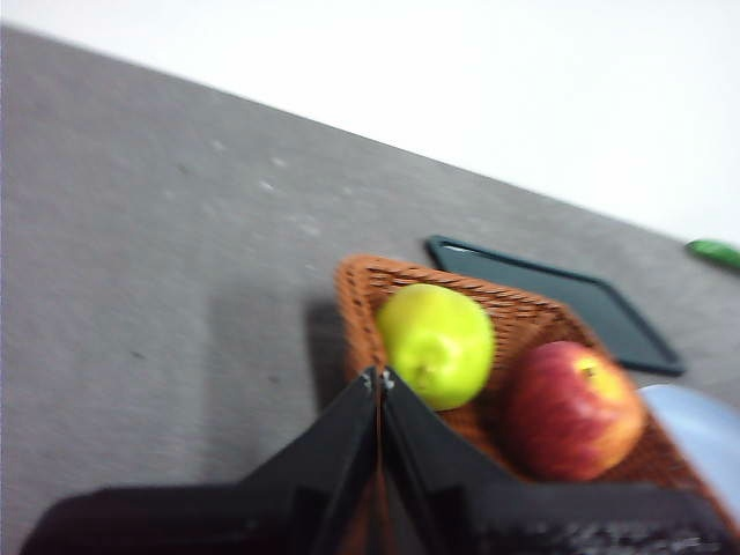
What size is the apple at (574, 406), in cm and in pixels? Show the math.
Actual size ≈ 7.7 cm
Edges: (522, 459), (616, 365)
Size in the image = √((616 − 522)² + (459 − 365)²) = 133 px
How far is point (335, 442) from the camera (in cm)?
9.1
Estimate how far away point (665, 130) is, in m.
0.89
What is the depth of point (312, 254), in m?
0.43
